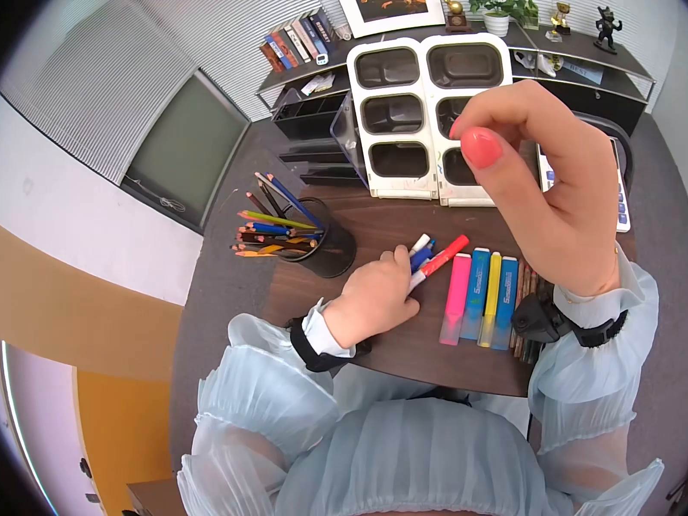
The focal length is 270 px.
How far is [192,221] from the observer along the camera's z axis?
1662 millimetres

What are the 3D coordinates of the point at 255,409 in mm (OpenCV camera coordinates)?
(-97, 160, 236)

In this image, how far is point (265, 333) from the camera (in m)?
0.304

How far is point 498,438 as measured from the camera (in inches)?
8.04

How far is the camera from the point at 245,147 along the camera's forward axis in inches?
71.61

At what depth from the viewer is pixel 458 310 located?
30.3 cm

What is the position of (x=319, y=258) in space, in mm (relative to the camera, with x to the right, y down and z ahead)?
(-36, 1, 391)

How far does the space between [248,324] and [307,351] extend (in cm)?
10.9

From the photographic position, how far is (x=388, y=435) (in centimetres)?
24.6

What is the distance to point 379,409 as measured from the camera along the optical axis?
30.8 centimetres

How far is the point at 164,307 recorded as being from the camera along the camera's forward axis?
1437 mm

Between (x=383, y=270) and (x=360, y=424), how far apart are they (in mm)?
192

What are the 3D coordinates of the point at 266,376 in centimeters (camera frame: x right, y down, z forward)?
(-8.4, 12.5, 25.4)

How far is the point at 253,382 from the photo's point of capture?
0.248 meters
